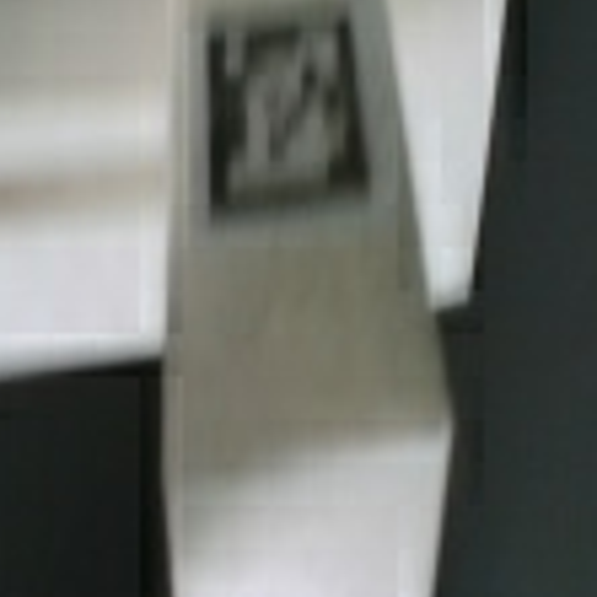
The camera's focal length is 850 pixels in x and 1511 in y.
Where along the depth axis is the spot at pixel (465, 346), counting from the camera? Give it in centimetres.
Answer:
Maybe 23.7 cm.
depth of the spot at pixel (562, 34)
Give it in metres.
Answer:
About 0.198 m from the camera.
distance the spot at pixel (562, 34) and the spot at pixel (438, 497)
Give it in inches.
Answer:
4.9 in or so.
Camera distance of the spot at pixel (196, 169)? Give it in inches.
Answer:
It's about 4.2 in away.
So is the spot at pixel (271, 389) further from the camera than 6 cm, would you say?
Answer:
Yes
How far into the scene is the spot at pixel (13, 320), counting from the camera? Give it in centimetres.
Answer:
It's 17.6 cm away.
